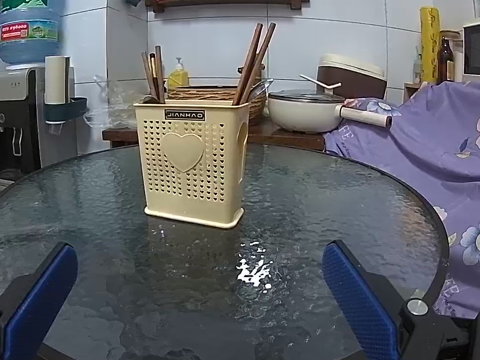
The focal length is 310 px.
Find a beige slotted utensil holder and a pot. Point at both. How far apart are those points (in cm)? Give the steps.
Beige slotted utensil holder: at (192, 144), depth: about 37.2 cm
Pot: at (297, 110), depth: about 95.8 cm
Offset across the image: about 35.5 cm
Depth offset = 95.8 - 37.2 = 58.6 cm
Distance = sqrt(offset across the image^2 + depth offset^2) = sqrt(35.5^2 + 58.6^2) = 68.5 cm
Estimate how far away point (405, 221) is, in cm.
37.0
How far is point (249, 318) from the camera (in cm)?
22.9
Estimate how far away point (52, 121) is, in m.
0.981
